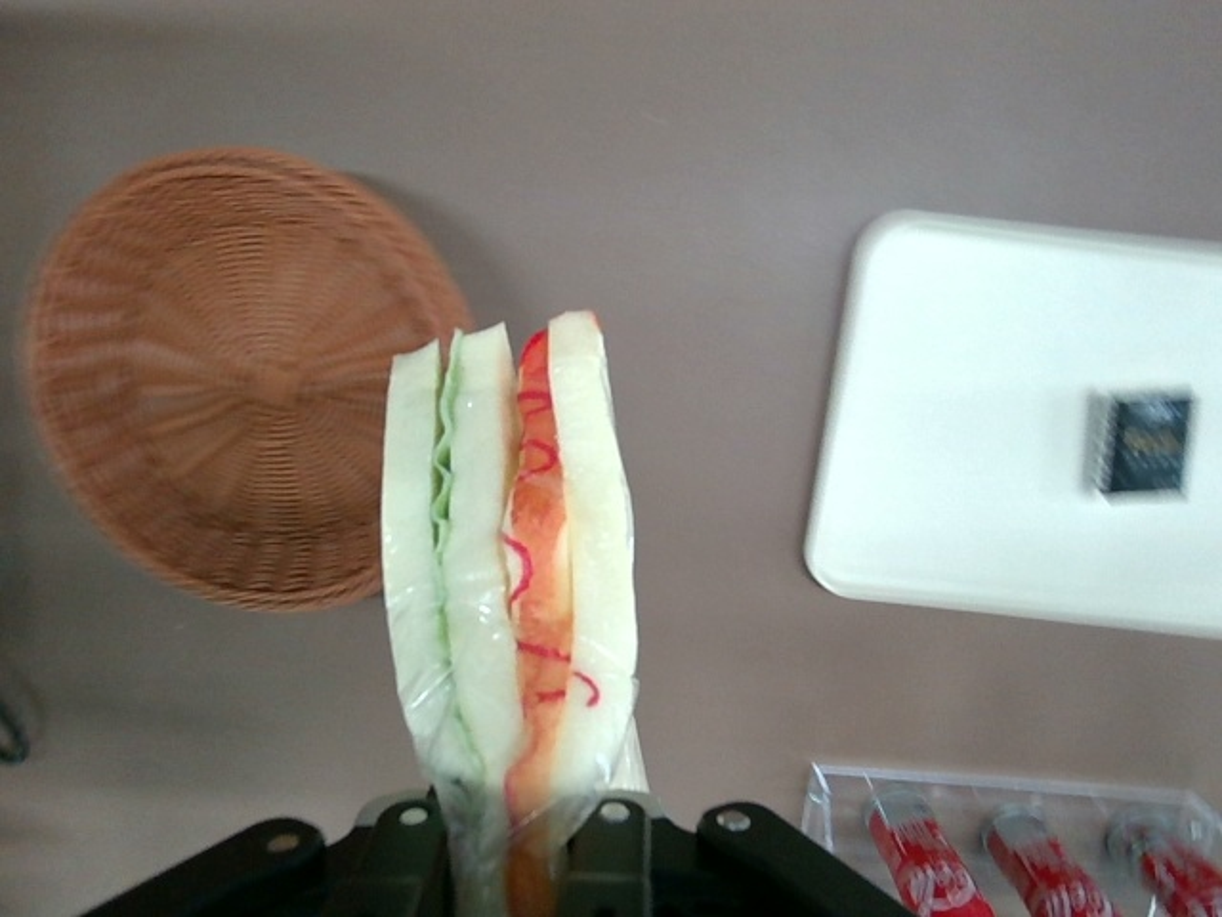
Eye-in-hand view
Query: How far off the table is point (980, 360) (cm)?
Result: 0
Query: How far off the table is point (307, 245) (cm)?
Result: 2
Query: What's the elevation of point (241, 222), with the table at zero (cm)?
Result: 2
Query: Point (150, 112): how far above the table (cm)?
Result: 0
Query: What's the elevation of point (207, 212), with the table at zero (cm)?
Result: 3
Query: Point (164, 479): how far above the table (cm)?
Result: 2
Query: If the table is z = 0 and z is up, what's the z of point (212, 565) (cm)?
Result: 4
